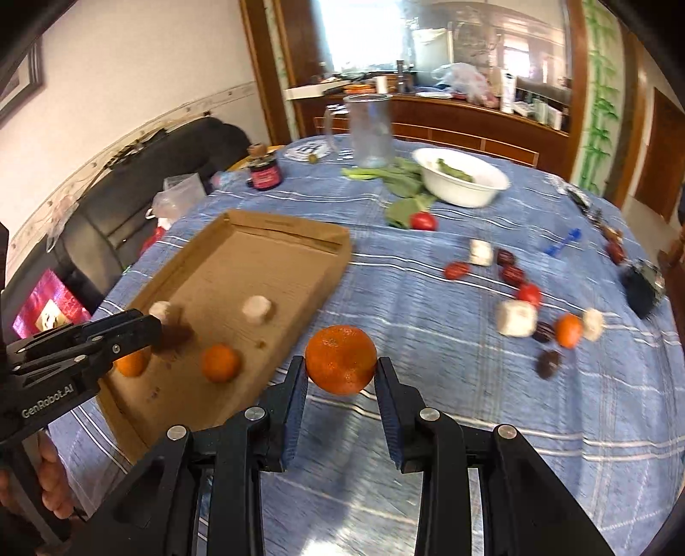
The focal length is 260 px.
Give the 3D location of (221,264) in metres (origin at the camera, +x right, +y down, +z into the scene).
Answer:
(-0.155, -0.041, 0.322)

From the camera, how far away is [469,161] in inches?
14.33

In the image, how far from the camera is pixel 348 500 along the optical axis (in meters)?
0.142

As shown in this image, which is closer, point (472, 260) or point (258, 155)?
point (472, 260)

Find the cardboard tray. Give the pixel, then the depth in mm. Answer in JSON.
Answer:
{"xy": [273, 256], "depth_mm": 316}

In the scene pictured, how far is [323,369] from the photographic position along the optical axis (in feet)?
0.362

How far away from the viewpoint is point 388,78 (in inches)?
30.59

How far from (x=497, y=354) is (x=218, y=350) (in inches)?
9.65

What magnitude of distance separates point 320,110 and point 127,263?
108.7cm

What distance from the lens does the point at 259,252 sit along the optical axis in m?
0.326

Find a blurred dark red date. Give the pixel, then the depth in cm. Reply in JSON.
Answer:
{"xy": [176, 335], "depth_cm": 25.1}

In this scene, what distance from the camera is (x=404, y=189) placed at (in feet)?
1.230

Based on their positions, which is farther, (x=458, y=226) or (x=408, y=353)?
(x=458, y=226)

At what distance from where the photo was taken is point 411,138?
2.722 ft

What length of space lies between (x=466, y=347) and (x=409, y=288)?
83 millimetres

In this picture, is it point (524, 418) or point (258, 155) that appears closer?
point (524, 418)

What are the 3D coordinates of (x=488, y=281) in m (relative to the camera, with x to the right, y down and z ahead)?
(0.164, -0.015, 0.254)

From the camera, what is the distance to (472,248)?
0.847ft

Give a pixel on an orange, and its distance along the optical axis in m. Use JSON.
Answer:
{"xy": [341, 359], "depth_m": 0.110}

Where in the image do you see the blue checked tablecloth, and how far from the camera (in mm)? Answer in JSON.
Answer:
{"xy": [428, 384], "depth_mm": 194}

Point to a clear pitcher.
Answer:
[367, 130]

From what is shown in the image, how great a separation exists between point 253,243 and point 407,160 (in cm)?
31.4

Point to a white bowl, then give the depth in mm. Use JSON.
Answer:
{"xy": [462, 181], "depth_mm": 294}
